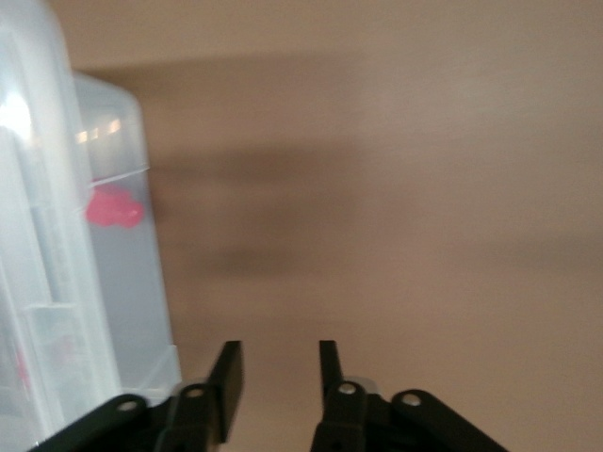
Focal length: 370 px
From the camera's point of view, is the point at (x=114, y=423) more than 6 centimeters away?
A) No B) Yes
B)
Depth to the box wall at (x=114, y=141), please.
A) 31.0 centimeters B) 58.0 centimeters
A)
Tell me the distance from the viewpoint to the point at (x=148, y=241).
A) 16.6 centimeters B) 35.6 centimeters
B)
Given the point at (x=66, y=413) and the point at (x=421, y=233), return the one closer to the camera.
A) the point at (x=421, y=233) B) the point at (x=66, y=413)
B)
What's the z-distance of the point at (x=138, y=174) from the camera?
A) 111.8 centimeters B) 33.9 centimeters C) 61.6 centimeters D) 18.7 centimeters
B)
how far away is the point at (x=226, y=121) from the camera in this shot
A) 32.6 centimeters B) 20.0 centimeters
A)
